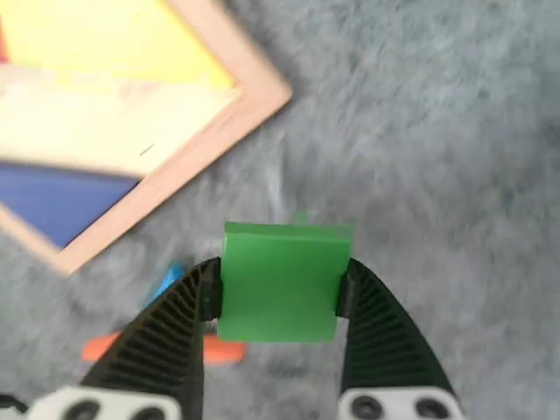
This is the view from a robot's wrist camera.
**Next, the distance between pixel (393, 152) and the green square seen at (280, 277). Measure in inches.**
approx 2.4 inches

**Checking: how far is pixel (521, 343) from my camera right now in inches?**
Roughly 7.3 inches.

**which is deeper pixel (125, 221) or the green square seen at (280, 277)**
The more distant is pixel (125, 221).

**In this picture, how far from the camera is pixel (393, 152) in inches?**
Around 5.6 inches.

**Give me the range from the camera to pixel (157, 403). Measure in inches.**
That's 2.9 inches.

